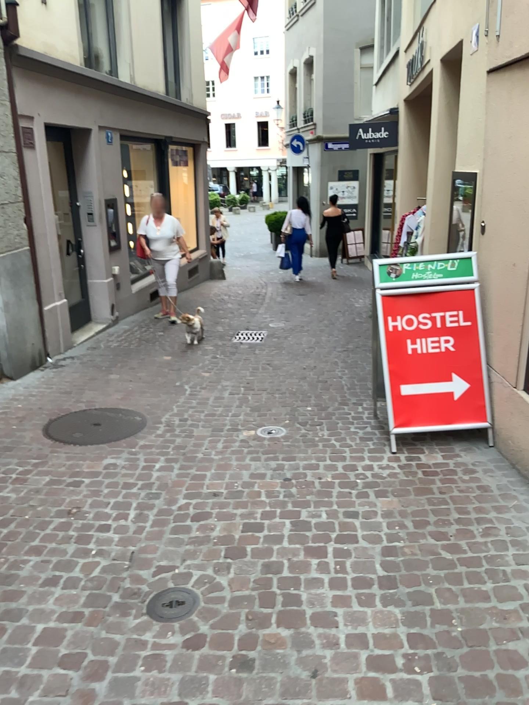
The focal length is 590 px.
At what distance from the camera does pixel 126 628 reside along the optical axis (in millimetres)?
2205

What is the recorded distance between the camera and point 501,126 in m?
3.42

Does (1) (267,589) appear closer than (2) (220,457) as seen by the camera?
Yes

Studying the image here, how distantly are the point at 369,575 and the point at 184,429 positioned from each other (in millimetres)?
2030

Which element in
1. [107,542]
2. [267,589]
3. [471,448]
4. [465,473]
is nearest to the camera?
[267,589]

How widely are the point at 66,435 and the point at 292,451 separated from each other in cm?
157

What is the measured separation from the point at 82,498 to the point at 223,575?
108 centimetres

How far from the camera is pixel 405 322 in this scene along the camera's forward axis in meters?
3.70

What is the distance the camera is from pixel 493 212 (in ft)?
11.8

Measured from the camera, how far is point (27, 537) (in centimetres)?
281

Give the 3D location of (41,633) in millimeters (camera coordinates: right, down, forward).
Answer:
(-825, 1073, 2188)

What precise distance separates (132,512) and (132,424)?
50.5 inches

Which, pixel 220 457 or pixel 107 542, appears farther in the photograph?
pixel 220 457

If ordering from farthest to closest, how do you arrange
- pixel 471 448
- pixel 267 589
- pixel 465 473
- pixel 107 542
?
pixel 471 448 > pixel 465 473 > pixel 107 542 > pixel 267 589

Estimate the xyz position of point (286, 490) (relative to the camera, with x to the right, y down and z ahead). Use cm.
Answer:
(13, 79, 320)

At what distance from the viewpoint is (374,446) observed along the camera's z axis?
3.76 m

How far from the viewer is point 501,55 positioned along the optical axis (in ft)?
10.7

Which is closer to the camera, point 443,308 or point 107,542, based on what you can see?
point 107,542

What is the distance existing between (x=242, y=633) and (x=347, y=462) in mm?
1527

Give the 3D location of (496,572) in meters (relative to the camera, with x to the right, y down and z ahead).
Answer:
(0.92, 0.91, 2.34)

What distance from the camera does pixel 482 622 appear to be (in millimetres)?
2102

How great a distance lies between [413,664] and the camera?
1957 mm

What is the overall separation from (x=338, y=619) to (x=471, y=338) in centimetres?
210
